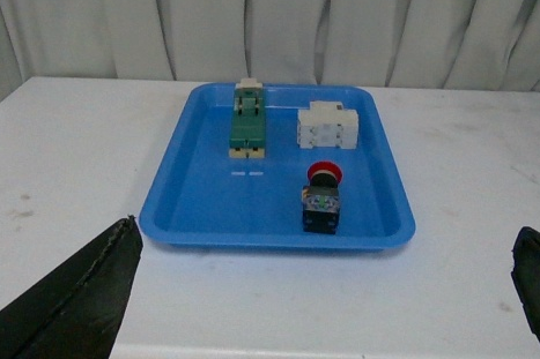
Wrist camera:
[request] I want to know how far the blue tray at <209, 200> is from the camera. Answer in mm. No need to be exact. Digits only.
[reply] 505
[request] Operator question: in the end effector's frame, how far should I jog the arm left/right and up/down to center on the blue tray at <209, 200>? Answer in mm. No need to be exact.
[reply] 82 left / 254 down
